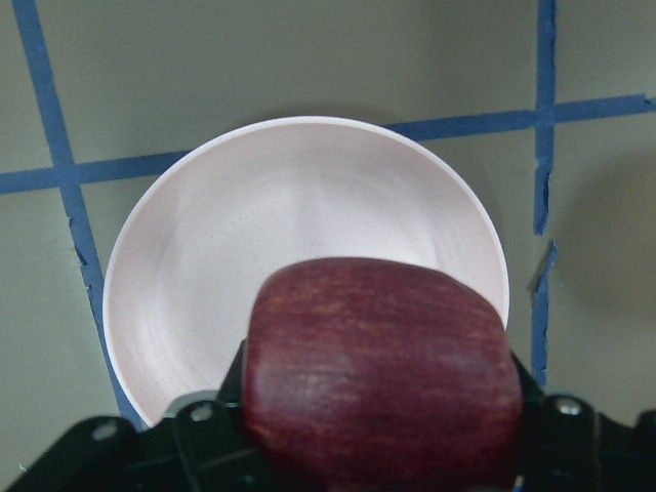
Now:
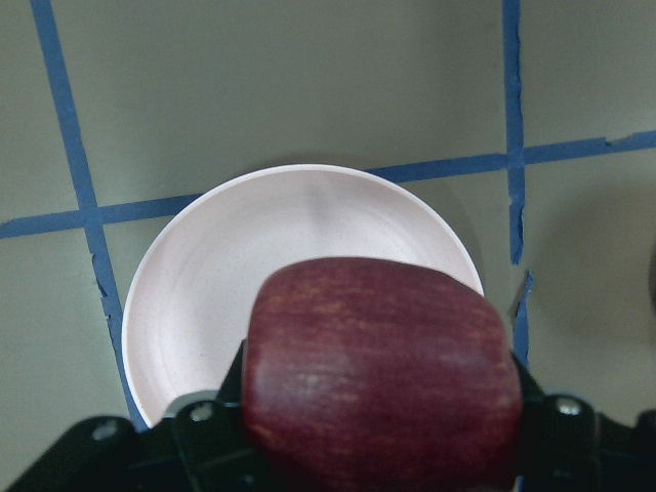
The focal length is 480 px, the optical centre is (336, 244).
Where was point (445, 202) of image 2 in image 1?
[465, 164]
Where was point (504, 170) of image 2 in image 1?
[532, 129]
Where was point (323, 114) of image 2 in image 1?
[330, 60]
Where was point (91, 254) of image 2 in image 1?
[68, 218]
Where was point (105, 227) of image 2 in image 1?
[83, 186]
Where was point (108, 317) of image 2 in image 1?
[88, 287]
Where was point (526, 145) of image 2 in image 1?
[557, 101]
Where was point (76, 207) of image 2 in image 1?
[50, 164]
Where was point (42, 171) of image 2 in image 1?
[10, 122]
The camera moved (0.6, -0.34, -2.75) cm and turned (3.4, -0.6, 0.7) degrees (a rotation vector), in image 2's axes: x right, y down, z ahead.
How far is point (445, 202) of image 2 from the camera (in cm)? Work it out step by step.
In image 1: (465, 164)
Lens distortion: small
Corrected for the turn = (465, 164) rotated by (-3.4, 0.6, -0.7) degrees = (469, 191)
Disparity in x = 469 − 445 = 24 px
Pixels from centre = 469 − 336 = 133 px
Depth = (focal length × move right − pixels from centre × move ahead) / disparity = (480 × 0.6 − 133 × (-2.75)) / 24 = (288 − (-365.75)) / 24 = 653.75 / 24 = 27.2 cm
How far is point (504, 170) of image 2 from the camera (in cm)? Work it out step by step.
In image 1: (532, 129)
Lens distortion: small
Corrected for the turn = (532, 129) rotated by (-3.4, 0.6, -0.7) degrees = (534, 156)
Disparity in x = 534 − 504 = 30 px
Pixels from centre = 534 − 336 = 198 px
Depth = (focal length × move right − pixels from centre × move ahead) / disparity = (480 × 0.6 − 198 × (-2.75)) / 30 = (288 − (-544.5)) / 30 = 832.5 / 30 = 27.8 cm
